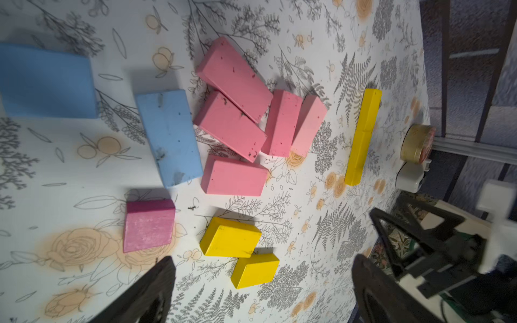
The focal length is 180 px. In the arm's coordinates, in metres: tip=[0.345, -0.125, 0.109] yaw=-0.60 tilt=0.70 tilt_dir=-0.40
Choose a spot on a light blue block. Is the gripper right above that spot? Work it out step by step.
Light blue block: at (45, 79)
Going straight down, the gripper lands at: (196, 193)
Offset right in the picture: about -0.065 m
Offset up in the picture: about 0.085 m
Picture right, in the arm's axes = (cos(yaw), sin(yaw)) = (cos(-0.60), sin(-0.60)) = (0.825, -0.565)
Picture up, in the arm's axes = (-sin(yaw), cos(yaw)) = (0.565, 0.825)
Move = offset right * picture right + offset up * picture up = -0.065 * (0.825, -0.565) + 0.085 * (0.565, 0.825) = (-0.006, 0.107) m
Target = tip + move = (0.345, -0.125) + (-0.006, 0.107) = (0.339, -0.018) m
Distance to move = sqrt((-0.006)^2 + 0.107^2) = 0.107 m
Lined up (within 0.02 m)? 0.107 >= 0.02, so no
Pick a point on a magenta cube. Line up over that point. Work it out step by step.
Magenta cube: at (149, 217)
Going straight down, the gripper lands at: (196, 193)
Offset right in the picture: about -0.038 m
Offset up in the picture: about 0.003 m
Picture right, in the arm's axes = (cos(yaw), sin(yaw)) = (cos(-0.60), sin(-0.60)) = (0.825, -0.565)
Picture up, in the arm's axes = (-sin(yaw), cos(yaw)) = (0.565, 0.825)
Move = offset right * picture right + offset up * picture up = -0.038 * (0.825, -0.565) + 0.003 * (0.565, 0.825) = (-0.030, 0.024) m
Target = tip + move = (0.345, -0.125) + (-0.030, 0.024) = (0.315, -0.101) m
Distance to move = sqrt((-0.030)^2 + 0.024^2) = 0.038 m
Already lined up (within 0.02 m)? 0.038 >= 0.02, so no
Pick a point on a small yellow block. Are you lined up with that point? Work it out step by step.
Small yellow block: at (372, 95)
Going straight down, the gripper lands at: (196, 193)
Offset right in the picture: about 0.268 m
Offset up in the picture: about 0.072 m
Picture right, in the arm's axes = (cos(yaw), sin(yaw)) = (cos(-0.60), sin(-0.60)) = (0.825, -0.565)
Picture up, in the arm's axes = (-sin(yaw), cos(yaw)) = (0.565, 0.825)
Move = offset right * picture right + offset up * picture up = 0.268 * (0.825, -0.565) + 0.072 * (0.565, 0.825) = (0.262, -0.092) m
Target = tip + move = (0.345, -0.125) + (0.262, -0.092) = (0.607, -0.217) m
Distance to move = sqrt(0.262^2 + (-0.092)^2) = 0.278 m
Lined up (within 0.02 m)? 0.278 >= 0.02, so no
